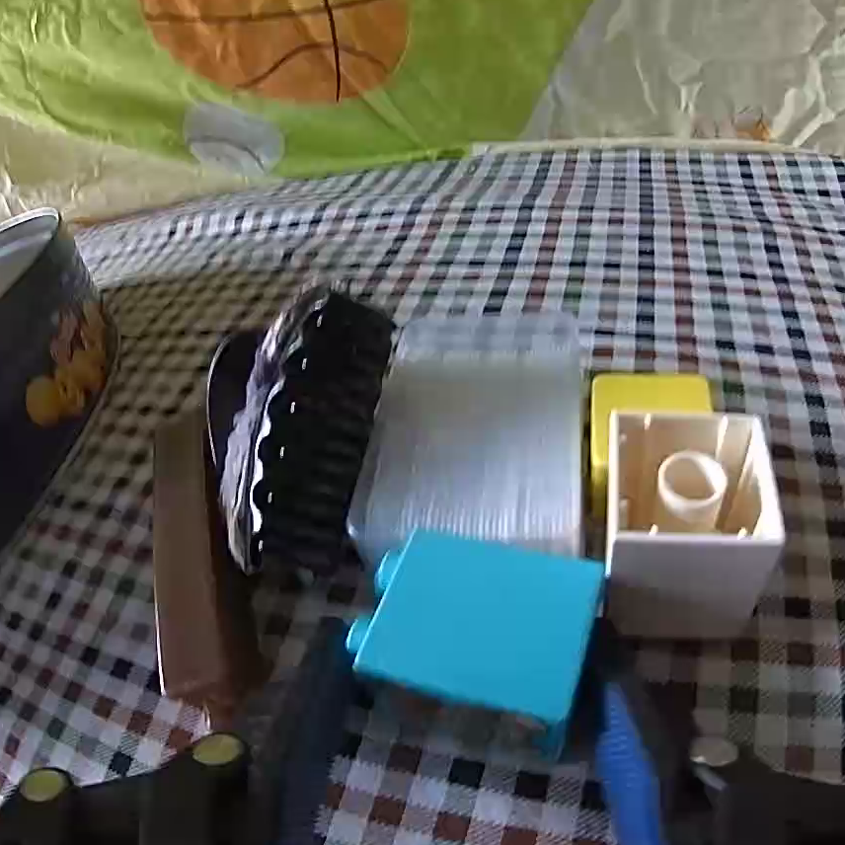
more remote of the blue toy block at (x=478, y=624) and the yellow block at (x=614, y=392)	the yellow block
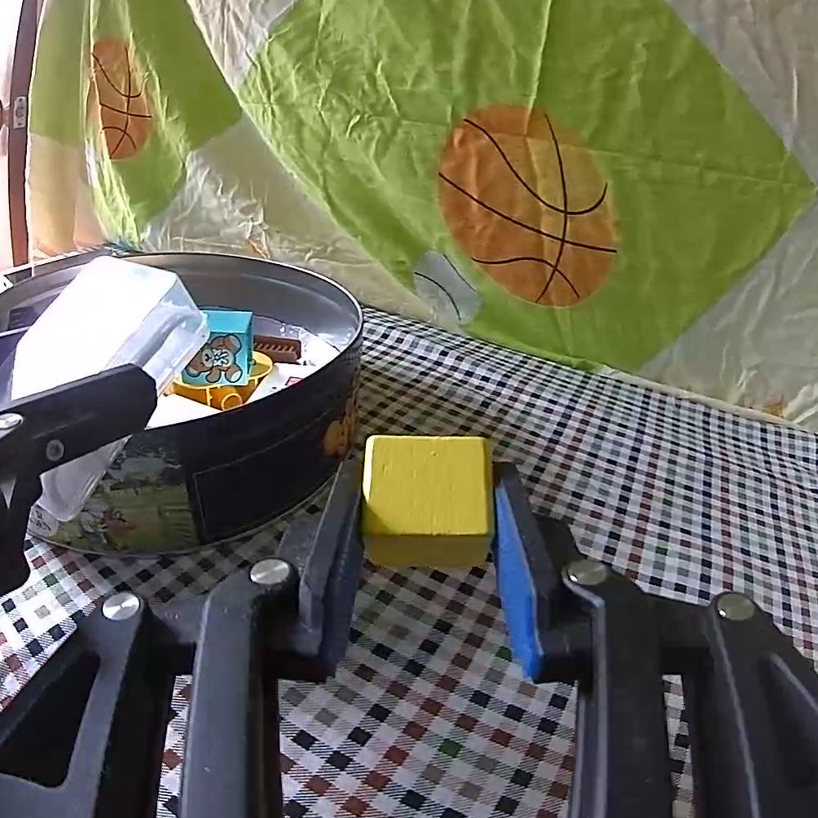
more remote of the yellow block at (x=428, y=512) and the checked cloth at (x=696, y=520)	the checked cloth
